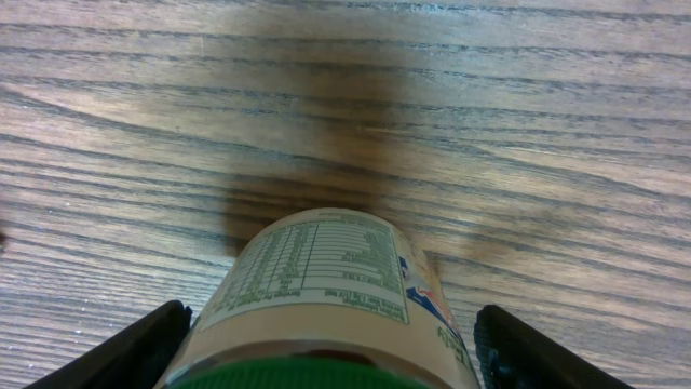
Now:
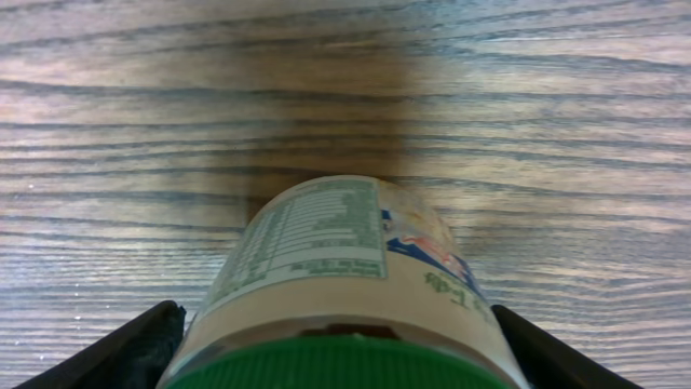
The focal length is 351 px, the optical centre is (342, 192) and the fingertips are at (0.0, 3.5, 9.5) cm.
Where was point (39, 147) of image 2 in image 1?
[85, 171]
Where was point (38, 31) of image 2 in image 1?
[113, 75]
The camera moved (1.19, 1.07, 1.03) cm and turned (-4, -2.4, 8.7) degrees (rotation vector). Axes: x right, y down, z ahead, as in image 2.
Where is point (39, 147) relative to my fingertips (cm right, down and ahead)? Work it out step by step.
In image 1: (85, 171)
Lens distortion: small
Without the rotation = (85, 171) rotated by (4, 2.4, -8.7) degrees = (104, 184)
Disparity in x = 104 - 39 = 65 px
Pixels from centre = 104 - 342 = -238 px
Depth = (focal length * move right - pixels from centre * move ahead) / disparity = (351 * 1.19 - (-238) * 1.03) / 65 = (417.69 - (-245.14)) / 65 = 662.83 / 65 = 10.2 cm
Right of the camera = (x - centre x) * depth / focal length = (39 - 342) * 10.2 / 351 = -8.8 cm
Down from the camera = (y - centre y) * depth / focal length = (147 - 192) * 10.2 / 351 = -1.3 cm
From the fingertips = (right, down, depth) - fingertips = (-8.8, -1.3, 10.2) - (0.0, 3.5, 9.5) = (-8.8, -4.8, 0.7) cm
Is that point where the fingertips would close? no
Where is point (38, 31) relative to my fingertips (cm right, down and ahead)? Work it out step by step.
In image 1: (113, 75)
Lens distortion: small
Without the rotation = (113, 75) rotated by (4, 2.4, -8.7) degrees = (112, 86)
Disparity in x = 112 - 38 = 74 px
Pixels from centre = 112 - 342 = -230 px
Depth = (focal length * move right - pixels from centre * move ahead) / disparity = (351 * 1.19 - (-230) * 1.03) / 74 = (417.69 - (-236.9)) / 74 = 654.59 / 74 = 8.8 cm
Right of the camera = (x - centre x) * depth / focal length = (38 - 342) * 8.8 / 351 = -7.6 cm
Down from the camera = (y - centre y) * depth / focal length = (31 - 192) * 8.8 / 351 = -4.0 cm
From the fingertips = (right, down, depth) - fingertips = (-7.6, -4.0, 8.8) - (0.0, 3.5, 9.5) = (-7.6, -7.5, -0.7) cm
Is that point where the fingertips would close? no
